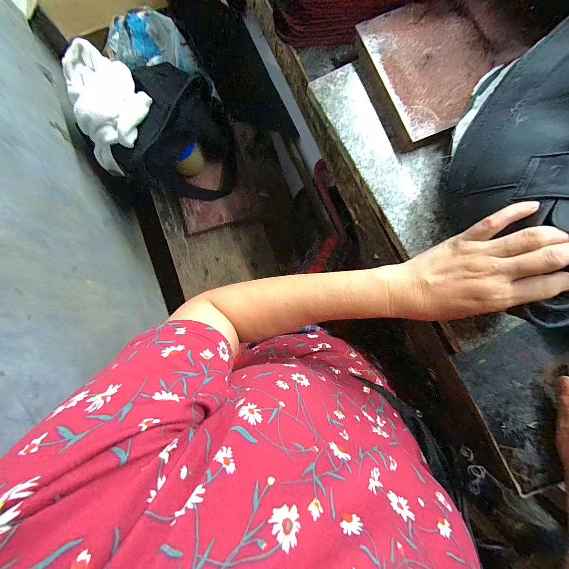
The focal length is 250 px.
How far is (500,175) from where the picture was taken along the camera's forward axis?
23.9cm

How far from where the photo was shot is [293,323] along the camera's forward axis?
0.283 meters

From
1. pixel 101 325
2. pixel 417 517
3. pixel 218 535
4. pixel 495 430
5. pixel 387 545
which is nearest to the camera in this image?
pixel 218 535

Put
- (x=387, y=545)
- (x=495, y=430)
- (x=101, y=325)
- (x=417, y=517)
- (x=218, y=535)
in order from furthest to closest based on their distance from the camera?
(x=101, y=325) > (x=495, y=430) > (x=417, y=517) > (x=387, y=545) > (x=218, y=535)

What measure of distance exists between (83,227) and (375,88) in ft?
1.897

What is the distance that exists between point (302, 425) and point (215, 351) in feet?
0.321

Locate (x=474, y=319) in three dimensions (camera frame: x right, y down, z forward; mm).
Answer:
(227, 42, 302)

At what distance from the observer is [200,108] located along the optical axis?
1.705 ft

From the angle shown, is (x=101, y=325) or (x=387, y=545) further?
(x=101, y=325)

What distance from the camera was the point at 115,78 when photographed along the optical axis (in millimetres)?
496

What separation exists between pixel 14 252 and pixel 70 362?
171 mm

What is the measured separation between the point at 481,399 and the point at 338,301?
230 millimetres

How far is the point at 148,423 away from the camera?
14.5 cm

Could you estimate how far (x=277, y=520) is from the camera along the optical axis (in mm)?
136

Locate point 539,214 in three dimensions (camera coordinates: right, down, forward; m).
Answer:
(0.215, -0.059, 0.213)

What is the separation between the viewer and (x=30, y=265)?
1.207ft

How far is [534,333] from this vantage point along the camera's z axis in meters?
0.315

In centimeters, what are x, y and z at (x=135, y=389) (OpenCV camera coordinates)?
(-9.7, 6.8, 16.5)

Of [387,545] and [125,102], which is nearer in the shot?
[387,545]

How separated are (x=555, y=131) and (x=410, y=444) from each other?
33.3cm

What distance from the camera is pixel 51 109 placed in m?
0.542

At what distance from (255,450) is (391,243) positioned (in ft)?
0.945

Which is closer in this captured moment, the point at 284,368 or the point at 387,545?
the point at 387,545
